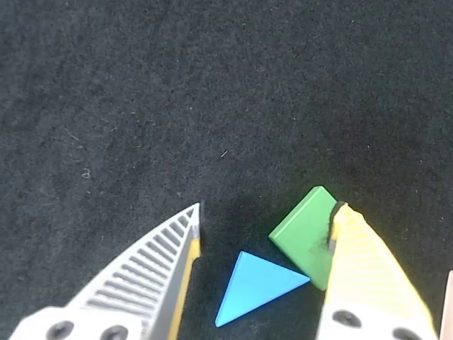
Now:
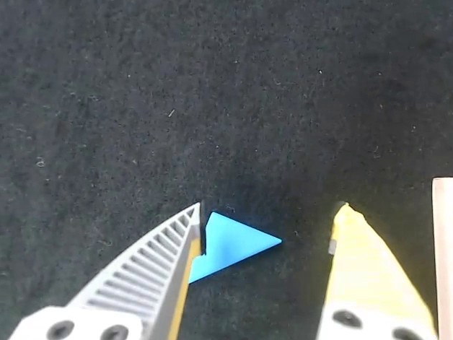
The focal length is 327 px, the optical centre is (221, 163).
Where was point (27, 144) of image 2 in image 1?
[76, 152]
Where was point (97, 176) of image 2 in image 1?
[138, 199]
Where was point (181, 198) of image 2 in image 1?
[214, 240]
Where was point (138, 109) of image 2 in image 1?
[192, 142]
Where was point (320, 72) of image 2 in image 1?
[370, 146]
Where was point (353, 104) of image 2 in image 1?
[395, 184]
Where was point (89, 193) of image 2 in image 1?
[126, 215]
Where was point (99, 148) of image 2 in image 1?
[146, 172]
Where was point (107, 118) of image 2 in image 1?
[160, 144]
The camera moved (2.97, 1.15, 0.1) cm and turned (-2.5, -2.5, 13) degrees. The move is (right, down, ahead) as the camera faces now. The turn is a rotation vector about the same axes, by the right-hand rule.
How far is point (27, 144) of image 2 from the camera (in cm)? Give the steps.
Match in image 1: (76, 152)
Lens distortion: small
Without the rotation = (76, 152) rotated by (2.5, 2.5, -13) degrees = (92, 169)
Disparity in x = 92 - 27 = 65 px
Pixels from centre = 92 - 221 = -129 px
Depth = (focal length * move right - pixels from centre * move ahead) / disparity = (327 * 2.97 - (-129) * 0.1) / 65 = (971.19 - (-12.9)) / 65 = 984.09 / 65 = 15.1 cm
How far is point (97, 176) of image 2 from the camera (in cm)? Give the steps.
Match in image 1: (138, 199)
Lens distortion: small
Without the rotation = (138, 199) rotated by (2.5, 2.5, -13) degrees = (162, 200)
Disparity in x = 162 - 97 = 65 px
Pixels from centre = 162 - 221 = -59 px
Depth = (focal length * move right - pixels from centre * move ahead) / disparity = (327 * 2.97 - (-59) * 0.1) / 65 = (971.19 - (-5.9)) / 65 = 977.09 / 65 = 15.0 cm
